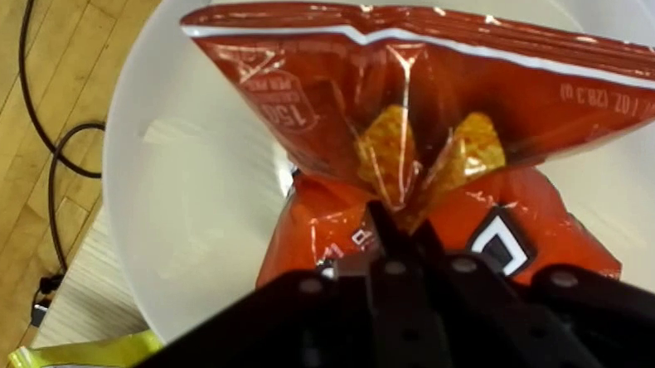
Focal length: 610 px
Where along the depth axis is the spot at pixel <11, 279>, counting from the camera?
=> Approx. 113.0 cm
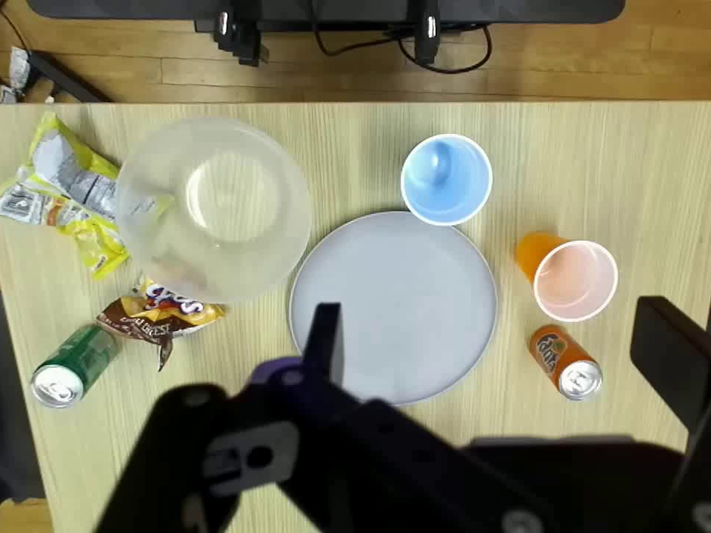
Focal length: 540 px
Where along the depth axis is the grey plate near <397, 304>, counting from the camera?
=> Approx. 69.5 cm
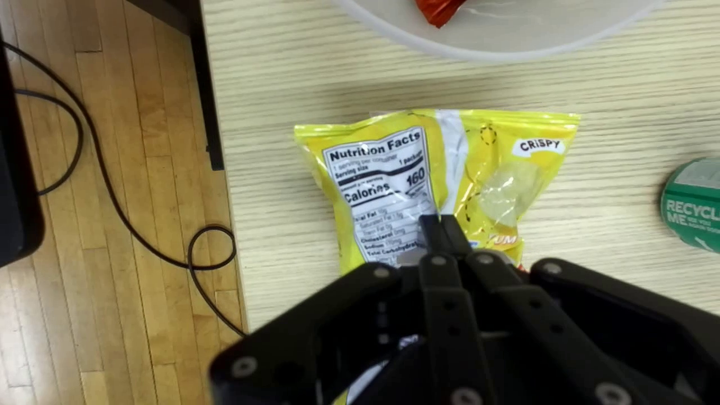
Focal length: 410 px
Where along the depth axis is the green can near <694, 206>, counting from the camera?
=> Approx. 23.4 cm
